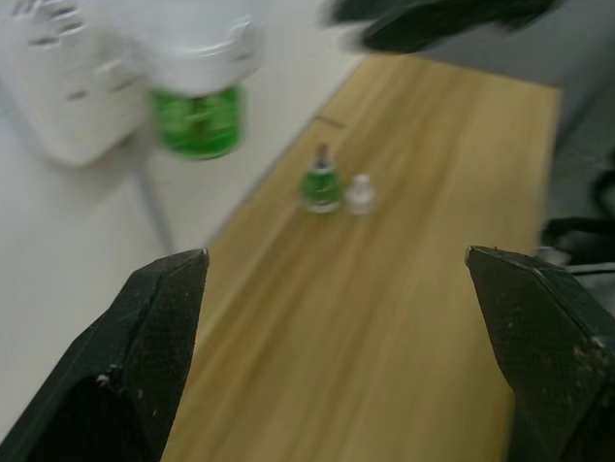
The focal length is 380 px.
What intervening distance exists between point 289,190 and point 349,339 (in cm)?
19.1

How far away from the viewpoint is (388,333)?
33.2 cm

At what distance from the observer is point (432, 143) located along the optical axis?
0.504 metres

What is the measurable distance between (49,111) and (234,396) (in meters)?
0.232

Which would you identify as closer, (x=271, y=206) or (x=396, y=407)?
(x=396, y=407)

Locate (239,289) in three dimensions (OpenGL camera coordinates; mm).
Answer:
(-65, -55, -362)

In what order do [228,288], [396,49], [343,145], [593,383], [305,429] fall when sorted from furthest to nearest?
[343,145] > [228,288] > [305,429] > [396,49] > [593,383]

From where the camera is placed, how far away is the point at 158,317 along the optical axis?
0.232 ft

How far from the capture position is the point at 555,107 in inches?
21.22

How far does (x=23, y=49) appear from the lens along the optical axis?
0.152m

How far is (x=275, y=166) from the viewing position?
1.552 ft

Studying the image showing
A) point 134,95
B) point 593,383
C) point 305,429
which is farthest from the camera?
point 305,429

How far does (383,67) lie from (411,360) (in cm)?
48.0

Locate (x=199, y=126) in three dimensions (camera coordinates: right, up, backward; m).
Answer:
(-0.050, 0.048, -0.176)

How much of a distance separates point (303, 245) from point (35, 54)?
276 millimetres

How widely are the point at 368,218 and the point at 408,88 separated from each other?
0.912 feet

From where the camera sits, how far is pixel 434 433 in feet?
0.920

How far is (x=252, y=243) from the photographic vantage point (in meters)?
0.398

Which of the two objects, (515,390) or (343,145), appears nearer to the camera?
(515,390)

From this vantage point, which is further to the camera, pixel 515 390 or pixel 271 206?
pixel 271 206

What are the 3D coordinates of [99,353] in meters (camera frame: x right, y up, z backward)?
(-0.033, -0.020, -0.061)

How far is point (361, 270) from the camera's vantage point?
1.230 feet

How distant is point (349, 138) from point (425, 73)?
0.212 m
